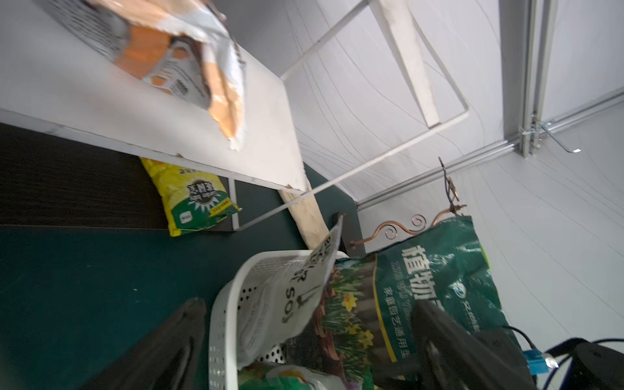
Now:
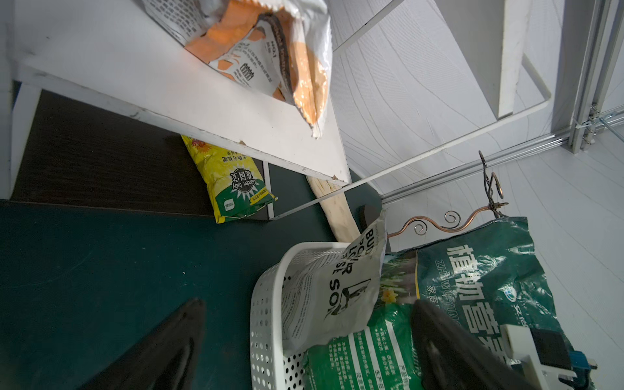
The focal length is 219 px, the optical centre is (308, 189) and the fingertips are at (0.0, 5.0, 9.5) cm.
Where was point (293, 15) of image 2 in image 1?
[197, 38]
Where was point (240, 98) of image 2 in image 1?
[177, 112]
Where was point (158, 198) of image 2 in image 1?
[107, 213]
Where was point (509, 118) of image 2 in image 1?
[439, 127]
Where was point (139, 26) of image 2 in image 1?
[62, 45]
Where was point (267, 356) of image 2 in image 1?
[223, 371]
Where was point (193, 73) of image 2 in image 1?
[125, 89]
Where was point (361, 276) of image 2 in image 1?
[313, 283]
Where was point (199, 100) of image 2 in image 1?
[129, 115]
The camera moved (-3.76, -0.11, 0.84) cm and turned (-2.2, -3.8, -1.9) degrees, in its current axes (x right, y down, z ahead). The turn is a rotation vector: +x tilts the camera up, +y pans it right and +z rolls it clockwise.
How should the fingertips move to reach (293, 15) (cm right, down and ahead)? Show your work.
Match in image 1: (197, 38)
Lens distortion: small
With the camera's turn undone = (197, 38) rotated by (2.2, 3.8, 1.9) degrees = (217, 27)
Disparity in x = 217 - 293 = -76 px
Pixels from centre = 217 - 308 = -91 px
Depth = (focal length * move right - pixels from centre * move ahead) / disparity = (219 * (-3.76) - (-91) * 0.84) / (-76) = (-823.44 - (-76.44)) / (-76) = -747 / (-76) = 9.8 cm
Right of the camera: about -0.7 cm
Down from the camera: about -7.3 cm
Offset = (right, down, depth) - fingertips = (-0.7, -7.3, 9.8) - (0.0, 5.0, 9.5) = (-0.7, -12.3, 0.3) cm
Would closing now pinch that exact spot? no
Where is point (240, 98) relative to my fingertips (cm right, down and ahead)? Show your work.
Match in image 1: (177, 112)
Lens distortion: small
With the camera's turn undone = (177, 112) rotated by (2.2, 3.8, 1.9) degrees = (197, 101)
Disparity in x = 197 - 240 = -43 px
Pixels from centre = 197 - 308 = -111 px
Depth = (focal length * move right - pixels from centre * move ahead) / disparity = (219 * (-3.76) - (-111) * 0.84) / (-43) = (-823.44 - (-93.24)) / (-43) = -730.2 / (-43) = 17.0 cm
Right of the camera: about -5.3 cm
Down from the camera: about -6.6 cm
Offset = (right, down, depth) - fingertips = (-5.3, -6.6, 17.0) - (0.0, 5.0, 9.5) = (-5.3, -11.6, 7.5) cm
Would closing now pinch that exact spot? no
